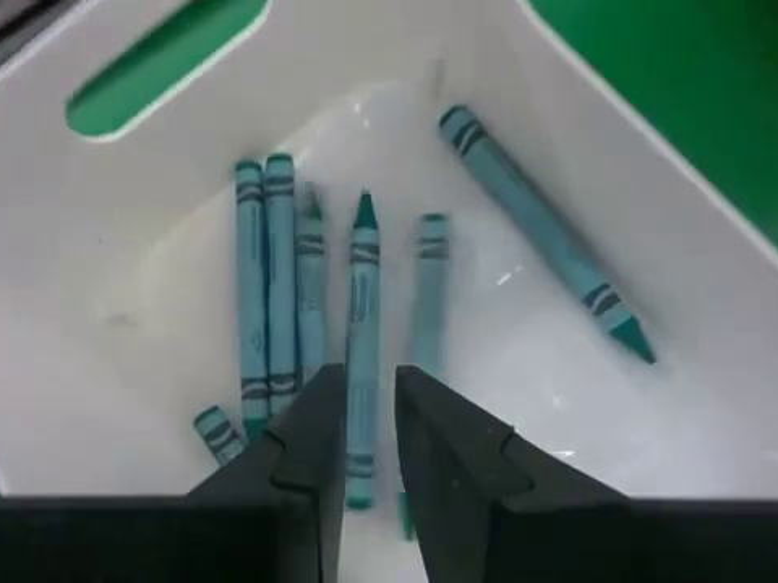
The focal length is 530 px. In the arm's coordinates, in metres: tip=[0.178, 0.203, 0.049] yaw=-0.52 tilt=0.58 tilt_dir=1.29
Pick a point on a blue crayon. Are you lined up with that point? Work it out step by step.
Blue crayon: at (362, 308)
Where the gripper would land: (382, 393)
Gap right in the picture ≈ -0.005 m
Gap up in the picture ≈ 0.025 m
Picture right, in the arm's axes = (cos(yaw), sin(yaw)) = (cos(-0.52), sin(-0.52)) = (0.868, -0.497)
Picture up, in the arm's axes = (-sin(yaw), cos(yaw)) = (0.497, 0.868)
Move = gap right × picture right + gap up × picture up = -0.005 × (0.868, -0.497) + 0.025 × (0.497, 0.868) = (0.008, 0.024) m
New position = tip + move = (0.178, 0.203) + (0.008, 0.024) = (0.186, 0.227) m
Distance to move = √(0.008² + 0.024²) = 0.025 m
Lined up (within 0.02 m)? 0.025 ≥ 0.02, so no
